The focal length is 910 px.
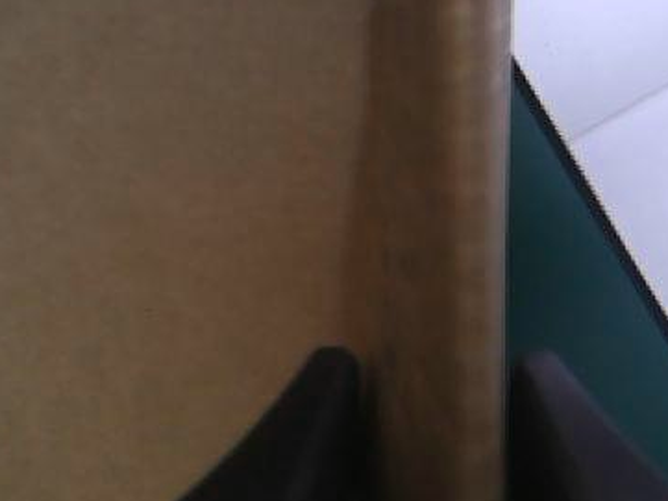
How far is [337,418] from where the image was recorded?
0.103 m

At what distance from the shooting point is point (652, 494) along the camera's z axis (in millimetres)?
85

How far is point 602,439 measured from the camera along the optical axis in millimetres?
95

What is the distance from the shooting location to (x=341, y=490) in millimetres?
108

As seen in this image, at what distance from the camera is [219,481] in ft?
0.292

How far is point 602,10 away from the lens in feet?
0.925

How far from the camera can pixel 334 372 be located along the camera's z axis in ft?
0.365

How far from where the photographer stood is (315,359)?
0.379 ft

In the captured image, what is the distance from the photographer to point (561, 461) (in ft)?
0.300
